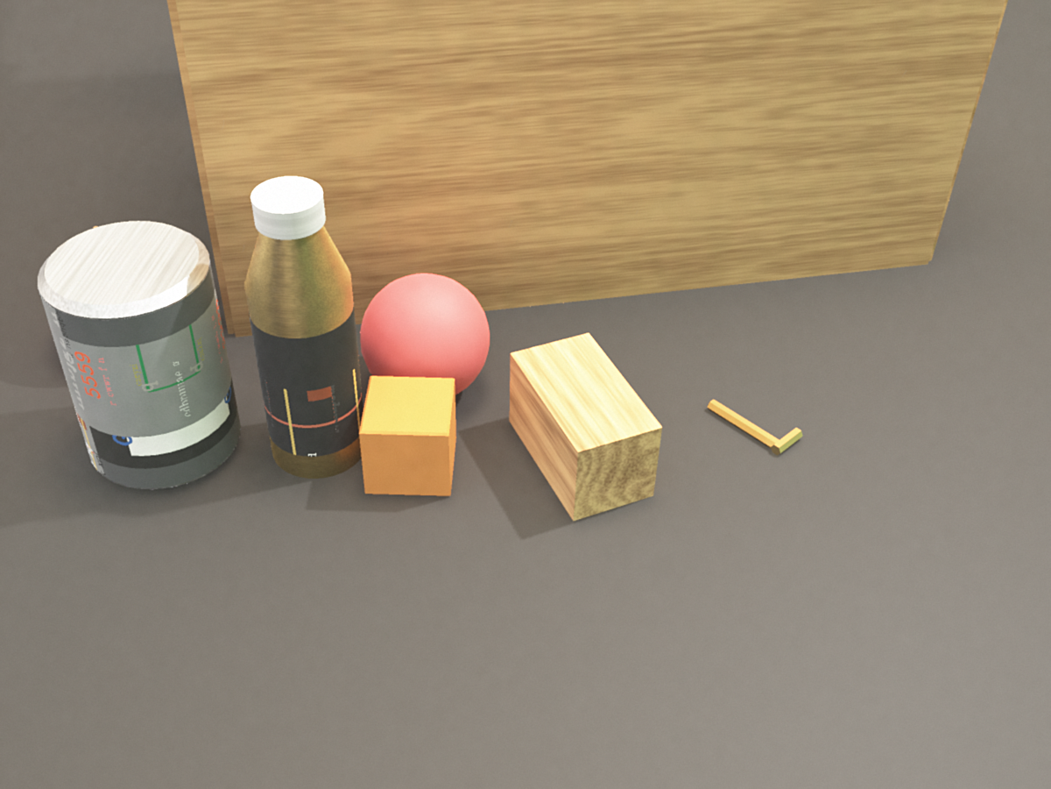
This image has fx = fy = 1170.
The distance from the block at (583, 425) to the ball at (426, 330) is 9.4 cm.
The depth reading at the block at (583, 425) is 53.8 cm.
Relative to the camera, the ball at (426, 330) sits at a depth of 57.1 cm.
